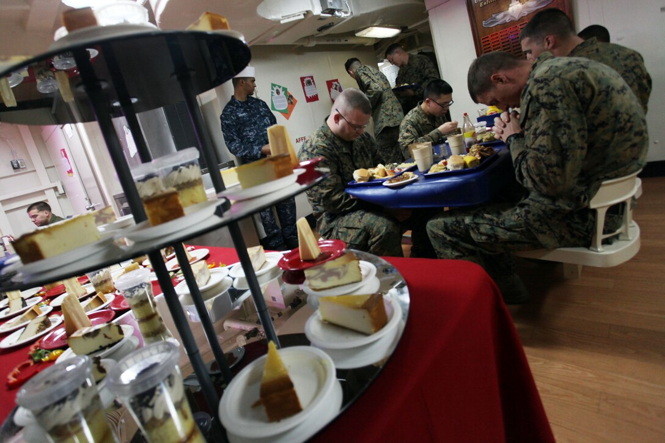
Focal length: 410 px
Q: Is the clear plastic dessert cup at pixel (156, 393) nearer the camera than the plastic container at pixel (143, 305), or is it the reverse?
A: The clear plastic dessert cup
Q: the plastic container at pixel (143, 305) vs the white paper plate at pixel (305, 385), which is bigger irl
A: The white paper plate
Q: Compute the depth of the slice of cheesecake at pixel (277, 388) in camera coordinates. Give it in millimetres.
A: 467 mm
